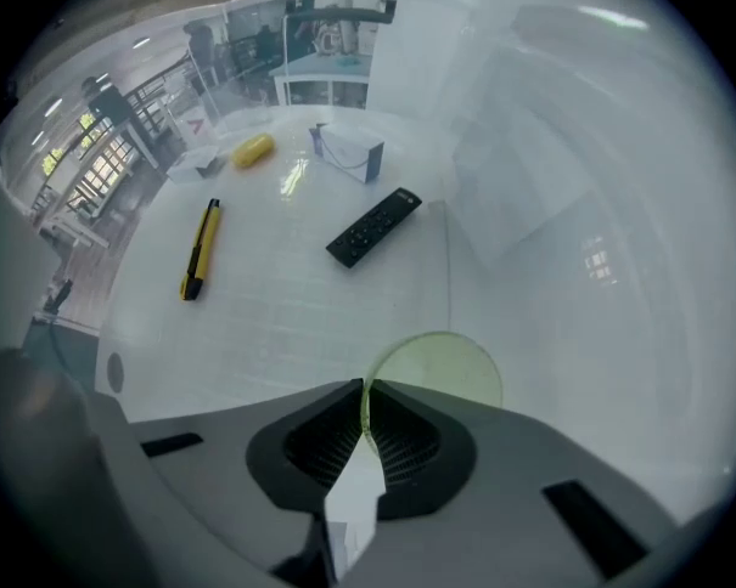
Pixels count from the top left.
Could you estimate how far the small white box at <349, 151> is from the camera?
A: 16.5 inches B: 8.9 inches C: 30.5 inches
Answer:
B
Find the distance between pixel <273, 292> and the camera.
A: 15.1 inches B: 28.6 inches C: 4.2 inches D: 8.0 inches
Answer:
D
The black remote at <372, 229> — depth?
A: 19.4 inches B: 1.8 inches C: 8.8 inches D: 4.0 inches
Answer:
C
